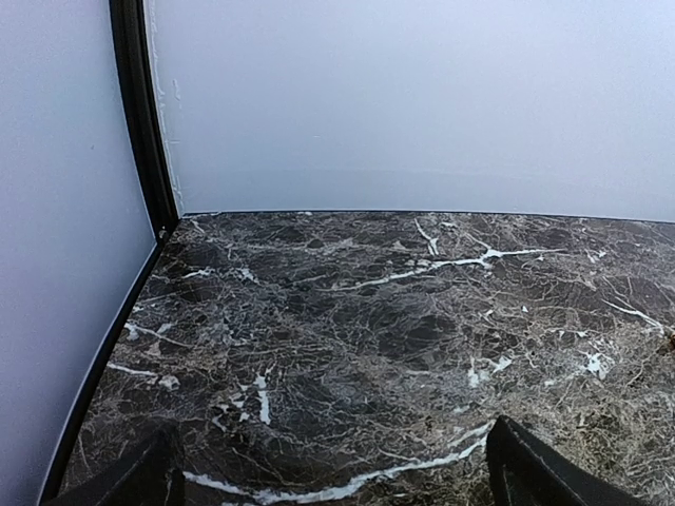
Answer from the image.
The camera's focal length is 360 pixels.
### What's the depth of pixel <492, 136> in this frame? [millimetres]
Looks like 408 millimetres.

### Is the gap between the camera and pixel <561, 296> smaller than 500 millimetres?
yep

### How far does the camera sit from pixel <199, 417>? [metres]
It's roughly 0.211 metres from the lens.

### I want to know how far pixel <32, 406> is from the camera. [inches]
Looks like 7.3 inches.

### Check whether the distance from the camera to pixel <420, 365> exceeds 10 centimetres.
yep

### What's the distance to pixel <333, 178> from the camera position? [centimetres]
Around 44.5 centimetres.

